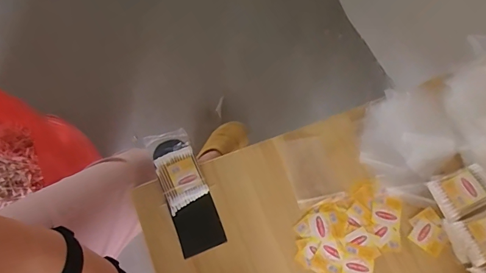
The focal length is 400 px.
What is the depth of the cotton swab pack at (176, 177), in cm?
56.6
